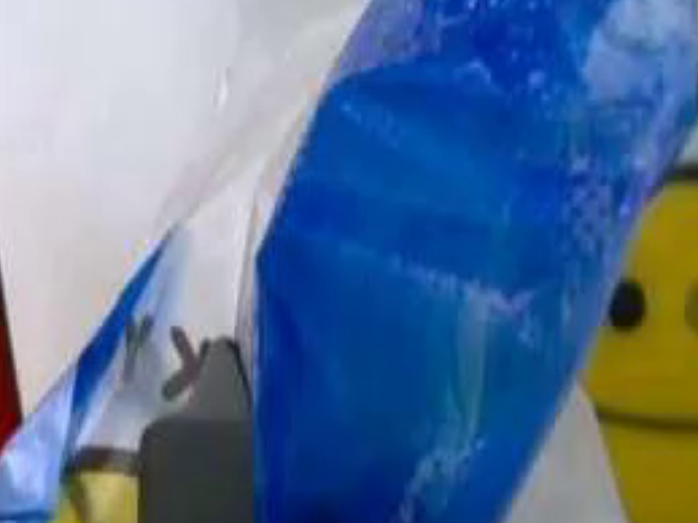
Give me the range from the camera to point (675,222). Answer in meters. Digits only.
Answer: 0.369
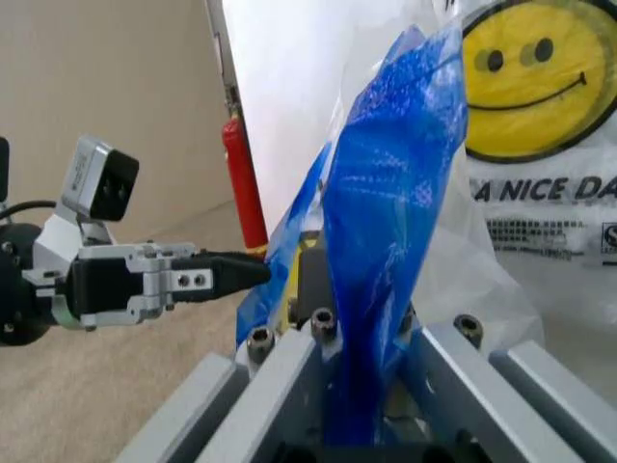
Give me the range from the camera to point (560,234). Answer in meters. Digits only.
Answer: 0.297
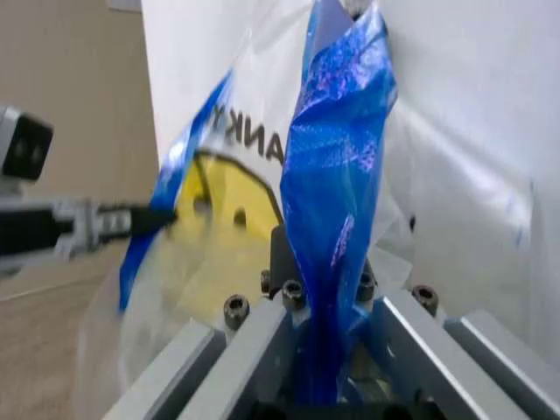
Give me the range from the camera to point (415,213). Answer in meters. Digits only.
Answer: 0.264
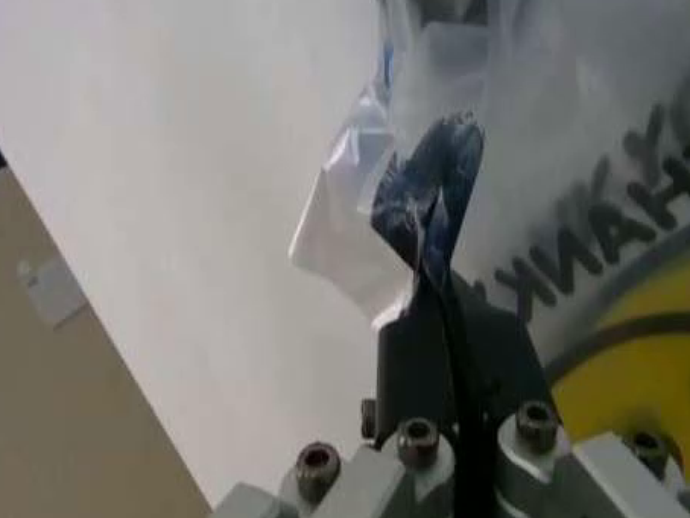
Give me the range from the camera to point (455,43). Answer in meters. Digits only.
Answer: 0.170
